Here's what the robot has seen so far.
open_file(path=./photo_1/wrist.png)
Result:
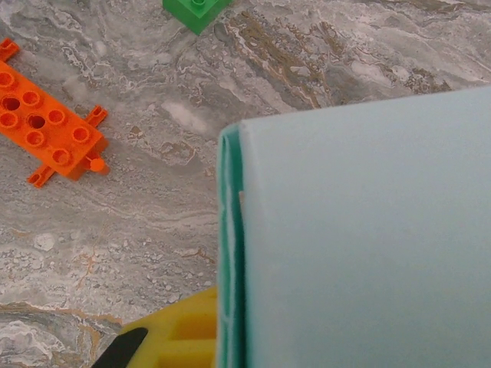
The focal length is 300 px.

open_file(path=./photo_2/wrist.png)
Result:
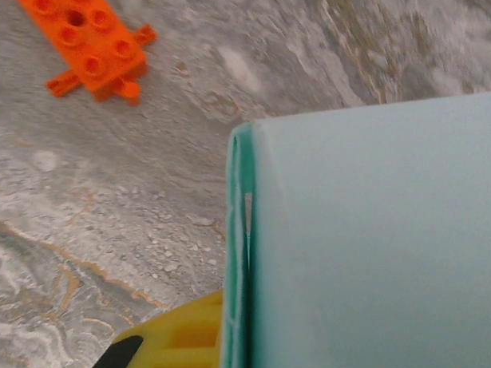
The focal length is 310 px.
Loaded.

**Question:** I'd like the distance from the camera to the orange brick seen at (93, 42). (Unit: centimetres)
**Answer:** 14.5 cm

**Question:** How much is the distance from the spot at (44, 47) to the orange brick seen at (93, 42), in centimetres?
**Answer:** 3.3 cm

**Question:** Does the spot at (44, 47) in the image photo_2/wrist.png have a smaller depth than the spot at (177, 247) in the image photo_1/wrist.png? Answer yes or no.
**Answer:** yes

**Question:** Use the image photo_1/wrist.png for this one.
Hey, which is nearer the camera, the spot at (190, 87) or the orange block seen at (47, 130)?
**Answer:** the orange block seen at (47, 130)

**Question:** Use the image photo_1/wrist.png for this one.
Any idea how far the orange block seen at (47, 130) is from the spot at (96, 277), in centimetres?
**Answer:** 8.9 cm

